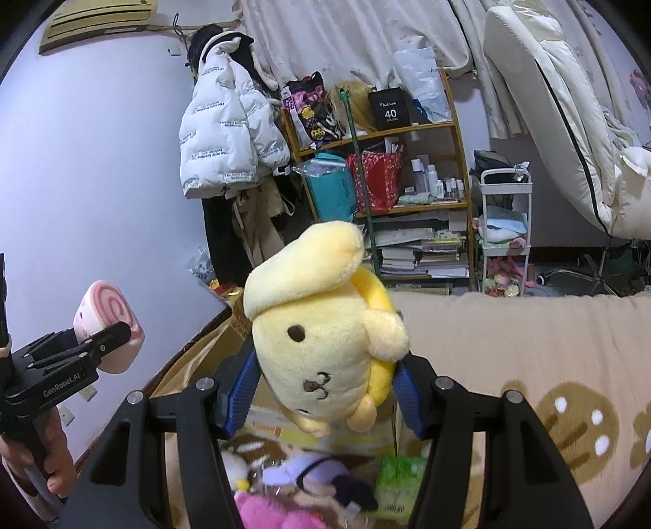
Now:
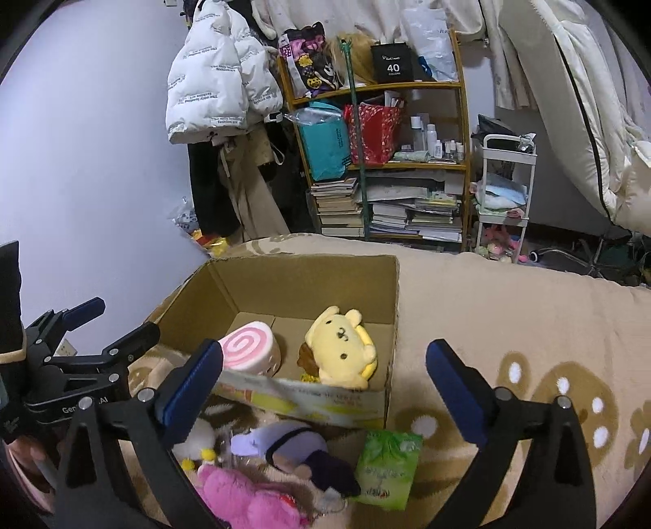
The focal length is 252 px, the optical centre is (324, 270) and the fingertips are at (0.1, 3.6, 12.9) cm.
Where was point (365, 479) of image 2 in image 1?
[383, 497]
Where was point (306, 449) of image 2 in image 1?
[330, 473]
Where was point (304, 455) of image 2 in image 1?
[329, 478]
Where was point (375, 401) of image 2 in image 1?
[385, 430]
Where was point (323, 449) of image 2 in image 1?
[345, 473]
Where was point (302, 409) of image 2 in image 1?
[326, 442]
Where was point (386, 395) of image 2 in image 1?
[393, 424]
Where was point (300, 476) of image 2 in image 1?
[326, 494]
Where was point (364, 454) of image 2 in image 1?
[380, 477]
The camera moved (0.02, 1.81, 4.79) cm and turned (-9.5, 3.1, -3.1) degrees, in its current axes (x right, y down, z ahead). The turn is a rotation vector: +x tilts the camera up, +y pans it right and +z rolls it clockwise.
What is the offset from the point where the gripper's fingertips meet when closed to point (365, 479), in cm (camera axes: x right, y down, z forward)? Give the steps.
Same point in image 1: (383, 497)
Lens distortion: too large to triangulate
Depth by eye ~ 15.6 cm
Right of the camera ~ 3.5 cm
Down from the camera ~ 17.7 cm
Offset = (right, down, depth) - fingertips = (3.5, 17.7, 15.6) - (0.1, 3.6, 12.9) = (3.4, 14.1, 2.7) cm
Would closing now pinch that exact spot? no
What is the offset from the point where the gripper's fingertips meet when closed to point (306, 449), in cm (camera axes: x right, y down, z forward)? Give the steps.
Same point in image 1: (330, 473)
Lens distortion: too large to triangulate
Depth by eye ~ 16.6 cm
Right of the camera ~ -1.5 cm
Down from the camera ~ 14.6 cm
Offset = (right, down, depth) - fingertips = (-1.5, 14.6, 16.6) - (0.1, 3.6, 12.9) = (-1.6, 11.0, 3.7) cm
Would closing now pinch that exact spot? no
